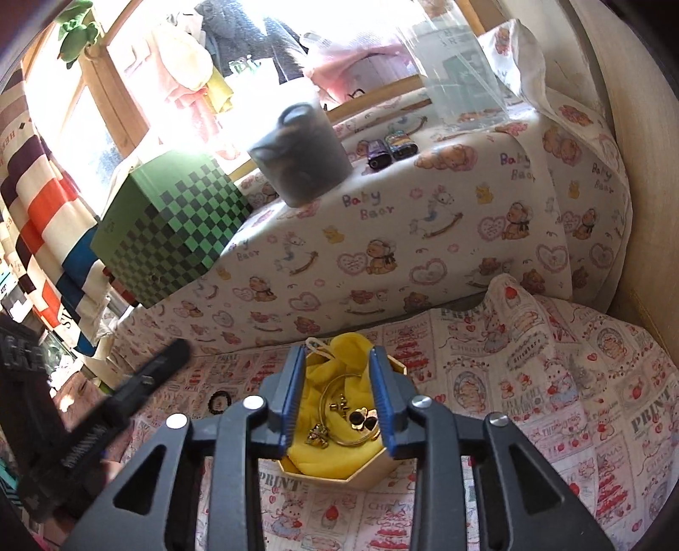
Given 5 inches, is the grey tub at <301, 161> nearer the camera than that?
no
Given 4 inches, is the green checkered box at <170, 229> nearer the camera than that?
no
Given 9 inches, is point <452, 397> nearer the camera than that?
yes
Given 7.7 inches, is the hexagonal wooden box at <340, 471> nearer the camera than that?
yes
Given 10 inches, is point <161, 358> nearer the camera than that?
yes
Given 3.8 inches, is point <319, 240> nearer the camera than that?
no
